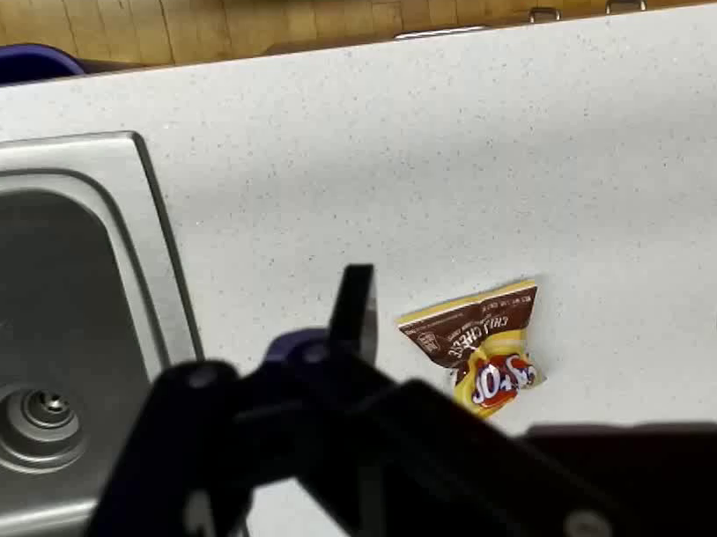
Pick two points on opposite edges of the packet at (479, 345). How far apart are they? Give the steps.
True size: about 10.3 cm
Endpoints: (464, 297), (499, 408)
Size in the image = sqrt((499 - 464)^2 + (408 - 297)^2) = 116 px
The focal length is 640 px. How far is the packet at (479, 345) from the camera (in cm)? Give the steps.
Distance = focal length * true size / size in the image = 640 * 10.3 / 116 = 56.8 cm
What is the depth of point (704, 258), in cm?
61.2
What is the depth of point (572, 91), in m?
0.540
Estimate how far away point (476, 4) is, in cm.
134.9
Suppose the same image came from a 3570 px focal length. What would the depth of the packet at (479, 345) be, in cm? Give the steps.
Distance = focal length * true size / size in the image = 3570 * 10.3 / 116 = 317.0 cm
